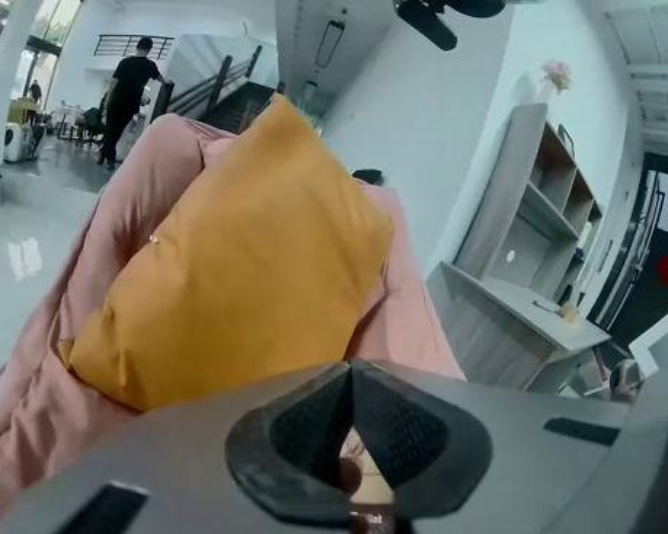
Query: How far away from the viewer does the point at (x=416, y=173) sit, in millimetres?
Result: About 814 mm
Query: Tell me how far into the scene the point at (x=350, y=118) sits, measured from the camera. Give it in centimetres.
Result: About 217.8 cm
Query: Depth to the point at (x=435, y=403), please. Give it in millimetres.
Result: About 59 mm
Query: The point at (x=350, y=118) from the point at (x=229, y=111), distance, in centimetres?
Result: About 300.9 cm
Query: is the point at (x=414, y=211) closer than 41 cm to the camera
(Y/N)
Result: N
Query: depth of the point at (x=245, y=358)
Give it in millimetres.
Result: About 230 mm
